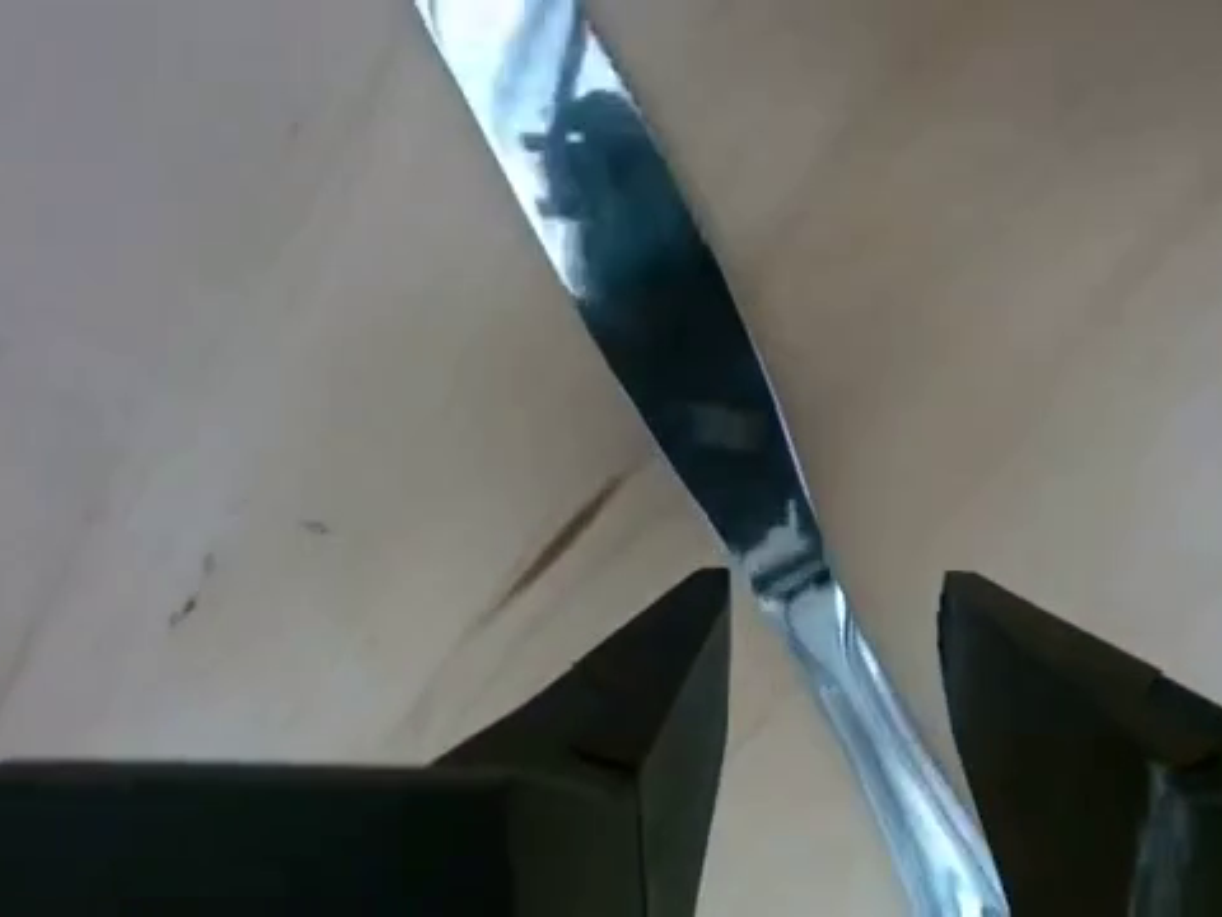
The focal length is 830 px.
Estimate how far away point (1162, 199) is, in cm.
11.2
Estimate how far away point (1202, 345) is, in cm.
11.9
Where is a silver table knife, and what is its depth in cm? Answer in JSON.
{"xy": [520, 49], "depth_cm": 9.8}
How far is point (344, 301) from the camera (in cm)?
10.5
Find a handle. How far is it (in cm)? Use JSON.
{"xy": [935, 839], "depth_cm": 14.1}
